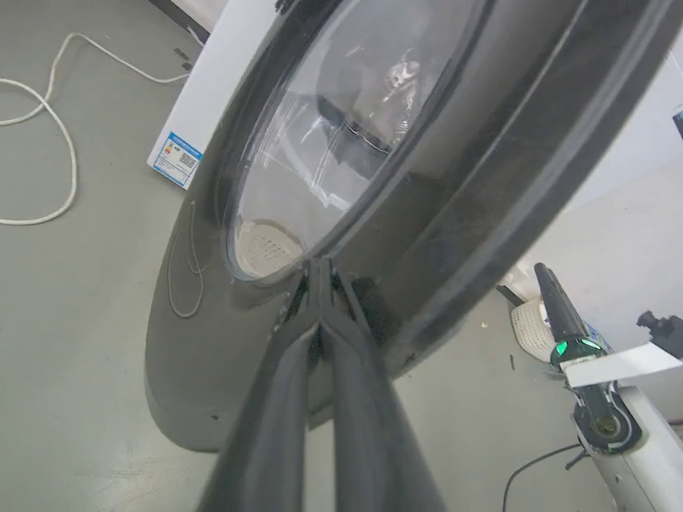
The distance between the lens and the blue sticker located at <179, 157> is 648 mm.
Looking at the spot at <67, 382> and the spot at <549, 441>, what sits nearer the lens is the spot at <67, 382>.
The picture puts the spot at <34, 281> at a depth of 500 mm.
